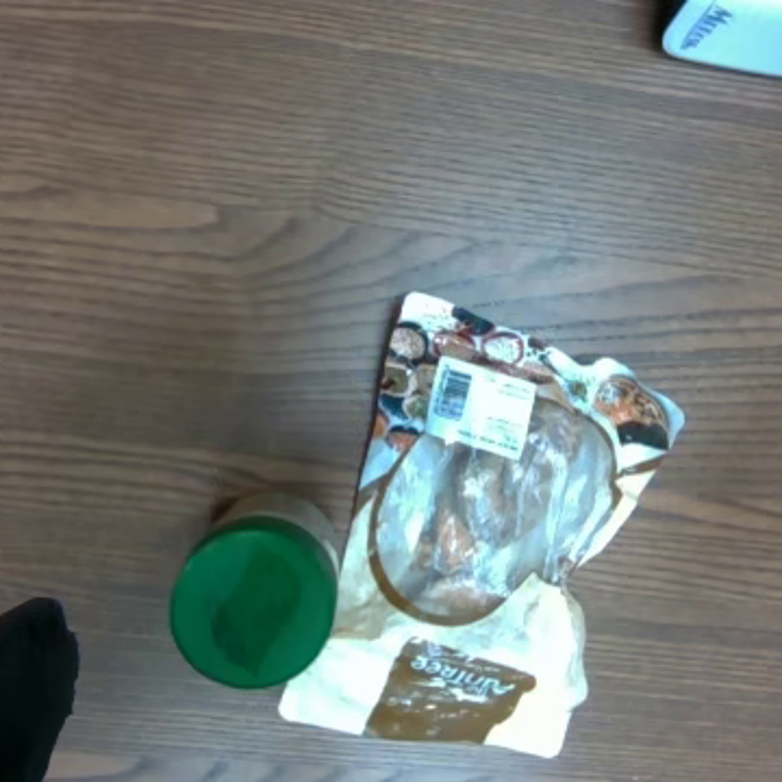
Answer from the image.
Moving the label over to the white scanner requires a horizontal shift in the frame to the right.
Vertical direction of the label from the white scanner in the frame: down
